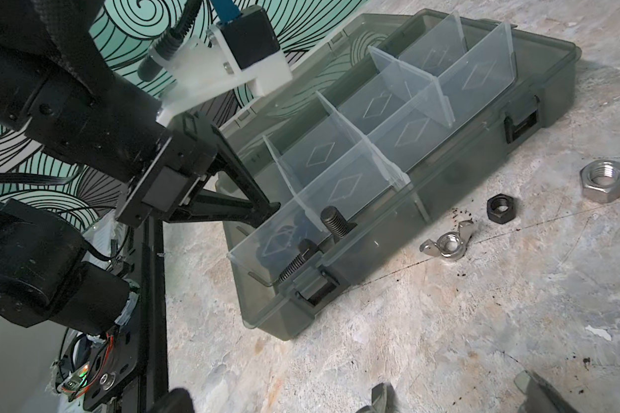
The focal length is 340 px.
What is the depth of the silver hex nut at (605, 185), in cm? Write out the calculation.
Actual size ≈ 2.8 cm
Edge pixels: (601, 158), (609, 202)
Size in pixels = sqrt((609 - 601)^2 + (202 - 158)^2) = 45 px
Depth = focal length * actual size / size in pixels = 340 * 2.8 / 45 = 21.2 cm
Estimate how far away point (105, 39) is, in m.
0.514
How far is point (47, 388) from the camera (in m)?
0.387
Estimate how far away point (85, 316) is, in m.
0.345
